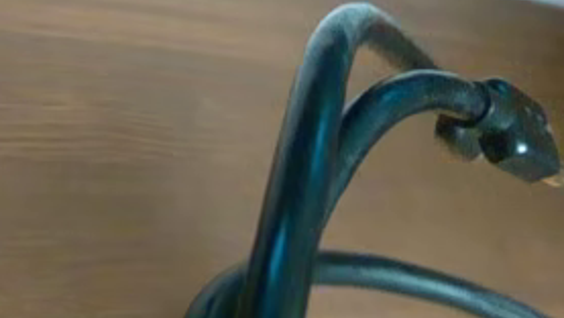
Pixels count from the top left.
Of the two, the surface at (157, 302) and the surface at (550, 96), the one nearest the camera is the surface at (157, 302).
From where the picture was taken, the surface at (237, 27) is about 619 mm away.
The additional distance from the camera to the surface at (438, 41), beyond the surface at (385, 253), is 188 mm.
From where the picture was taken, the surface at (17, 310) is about 403 mm away.
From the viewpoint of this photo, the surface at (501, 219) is 700 mm away.
